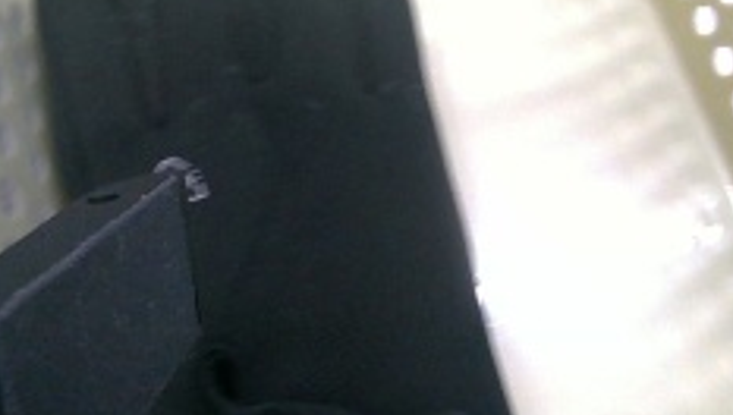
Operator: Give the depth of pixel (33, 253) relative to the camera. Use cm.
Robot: approximately 7.2 centimetres
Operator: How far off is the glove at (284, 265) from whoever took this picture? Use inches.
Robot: approximately 7.2 inches
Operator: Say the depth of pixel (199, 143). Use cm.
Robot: approximately 18.8 centimetres
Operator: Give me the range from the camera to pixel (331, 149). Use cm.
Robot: approximately 19.2 centimetres
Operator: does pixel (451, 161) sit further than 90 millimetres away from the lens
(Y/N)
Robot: Y
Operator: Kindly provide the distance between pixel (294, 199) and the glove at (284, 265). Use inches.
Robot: approximately 0.7 inches
